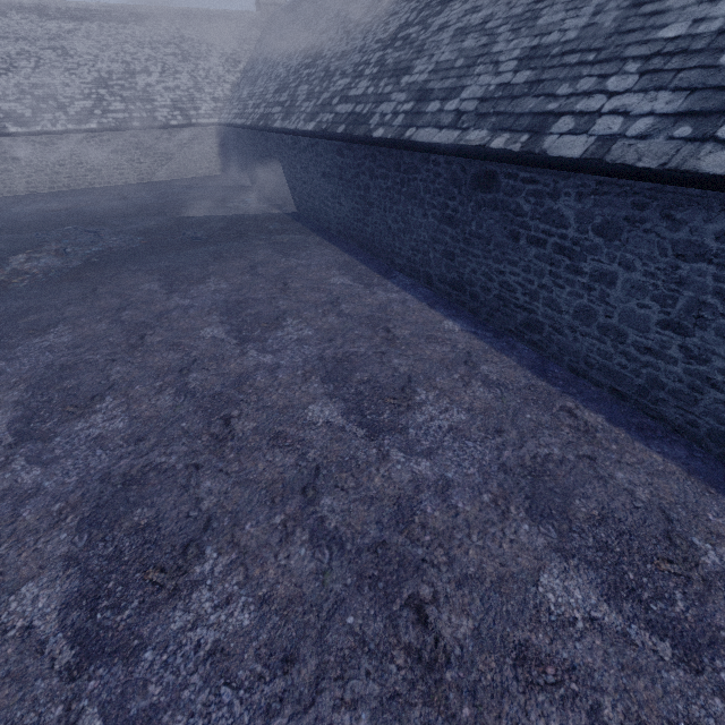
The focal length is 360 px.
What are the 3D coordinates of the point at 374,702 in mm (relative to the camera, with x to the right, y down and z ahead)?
(86, 2452, 2611)

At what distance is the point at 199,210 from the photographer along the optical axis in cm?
1573

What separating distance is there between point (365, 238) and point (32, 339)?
25.9 ft

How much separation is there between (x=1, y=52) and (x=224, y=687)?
32.1 meters

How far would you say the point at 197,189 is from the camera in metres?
19.8

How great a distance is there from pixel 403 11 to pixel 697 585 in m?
14.1

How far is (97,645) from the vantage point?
9.67 feet

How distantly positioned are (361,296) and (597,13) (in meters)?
5.73

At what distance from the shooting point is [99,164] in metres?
21.2

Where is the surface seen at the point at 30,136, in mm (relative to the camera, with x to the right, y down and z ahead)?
(-17756, -12069, 19359)

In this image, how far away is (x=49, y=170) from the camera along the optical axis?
20344 millimetres

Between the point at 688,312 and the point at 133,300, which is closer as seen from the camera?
the point at 688,312

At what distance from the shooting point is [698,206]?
3736 mm

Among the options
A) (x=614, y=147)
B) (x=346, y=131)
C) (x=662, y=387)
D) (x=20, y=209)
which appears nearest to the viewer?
(x=614, y=147)

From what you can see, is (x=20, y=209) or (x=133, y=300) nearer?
(x=133, y=300)

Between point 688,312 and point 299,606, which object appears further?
point 688,312

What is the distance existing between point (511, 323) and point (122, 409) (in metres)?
6.39

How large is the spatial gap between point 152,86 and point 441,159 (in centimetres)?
2443

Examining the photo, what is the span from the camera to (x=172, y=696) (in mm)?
2676

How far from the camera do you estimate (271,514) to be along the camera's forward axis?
151 inches

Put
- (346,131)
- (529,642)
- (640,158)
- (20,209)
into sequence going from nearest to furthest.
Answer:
(529,642) → (640,158) → (346,131) → (20,209)

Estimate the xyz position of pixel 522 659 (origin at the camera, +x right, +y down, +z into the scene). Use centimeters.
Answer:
(123, 228, 279)

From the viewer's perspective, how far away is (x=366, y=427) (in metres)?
4.84
